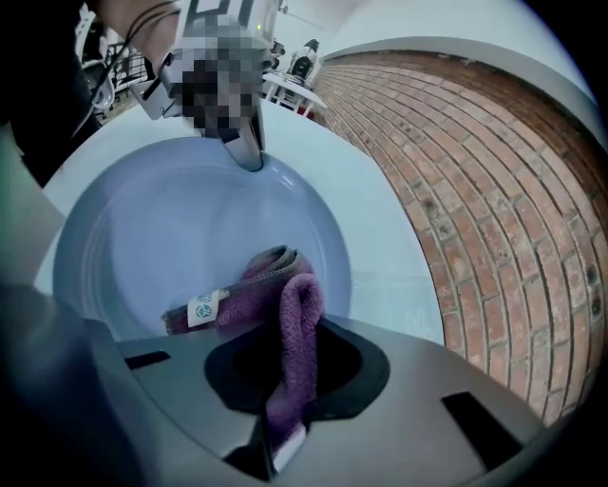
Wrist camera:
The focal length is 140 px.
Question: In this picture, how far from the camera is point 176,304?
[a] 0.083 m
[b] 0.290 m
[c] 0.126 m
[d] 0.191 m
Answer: [a]

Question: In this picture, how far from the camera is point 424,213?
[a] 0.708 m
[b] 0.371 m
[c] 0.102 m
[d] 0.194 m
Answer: [b]

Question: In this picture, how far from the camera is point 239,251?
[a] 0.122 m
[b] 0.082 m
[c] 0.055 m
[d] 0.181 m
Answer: [a]

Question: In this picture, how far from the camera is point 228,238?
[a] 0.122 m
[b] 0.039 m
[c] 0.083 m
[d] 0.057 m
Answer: [a]

